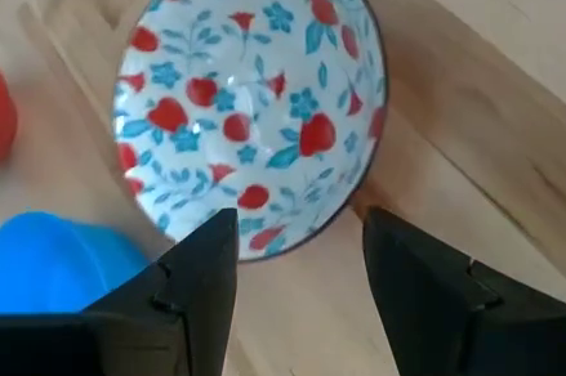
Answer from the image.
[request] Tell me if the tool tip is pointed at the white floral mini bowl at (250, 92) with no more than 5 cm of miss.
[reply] Yes
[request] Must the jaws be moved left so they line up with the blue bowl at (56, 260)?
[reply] Yes
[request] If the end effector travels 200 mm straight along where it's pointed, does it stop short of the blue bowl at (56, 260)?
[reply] No
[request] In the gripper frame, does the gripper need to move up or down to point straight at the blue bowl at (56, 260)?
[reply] Down.
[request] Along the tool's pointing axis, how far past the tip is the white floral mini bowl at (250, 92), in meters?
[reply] 0.106 m forward.
